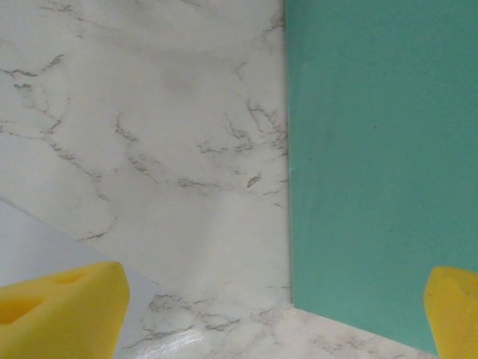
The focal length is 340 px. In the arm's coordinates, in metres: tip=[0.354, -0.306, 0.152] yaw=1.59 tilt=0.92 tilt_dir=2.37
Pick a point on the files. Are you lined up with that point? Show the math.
Files: at (34, 241)
Where the gripper would land if it went straight down: (118, 238)
Error right in the image: about -0.041 m
Error up in the image: about 0.001 m
Image right, in the arm's axes = (cos(yaw), sin(yaw)) = (cos(1.59), sin(1.59)) = (-0.019, 1.000)
Image up, in the arm's axes = (-sin(yaw), cos(yaw)) = (-1.000, -0.019)
Move = error right * image right + error up * image up = -0.041 * (-0.019, 1.000) + 0.001 * (-1.000, -0.019) = (0.000, -0.041) m
New position = tip + move = (0.354, -0.306) + (0.000, -0.041) = (0.354, -0.347) m
Length of the move = sqrt(0.000^2 + (-0.041)^2) = 0.041 m
Lined up (within 0.02 m)? 0.041 >= 0.02, so no
